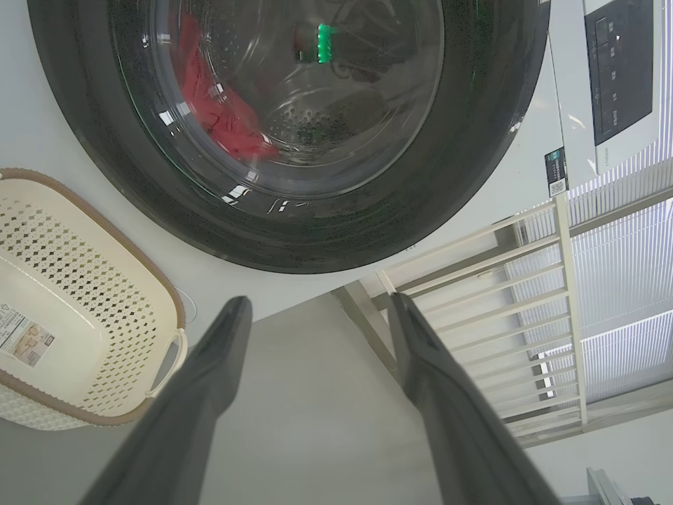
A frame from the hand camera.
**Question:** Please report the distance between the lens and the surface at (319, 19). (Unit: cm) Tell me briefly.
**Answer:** Estimated at 38.3 centimetres.

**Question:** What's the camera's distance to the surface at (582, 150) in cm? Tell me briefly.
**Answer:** About 42.3 centimetres from the camera.

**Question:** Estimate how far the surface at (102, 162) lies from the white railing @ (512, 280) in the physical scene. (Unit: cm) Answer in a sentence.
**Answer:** The distance is about 183.8 centimetres.

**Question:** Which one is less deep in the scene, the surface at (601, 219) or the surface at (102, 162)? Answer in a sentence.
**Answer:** The surface at (102, 162) is closest.

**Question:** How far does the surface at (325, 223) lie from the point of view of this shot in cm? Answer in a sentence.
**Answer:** It's about 43.6 centimetres away.

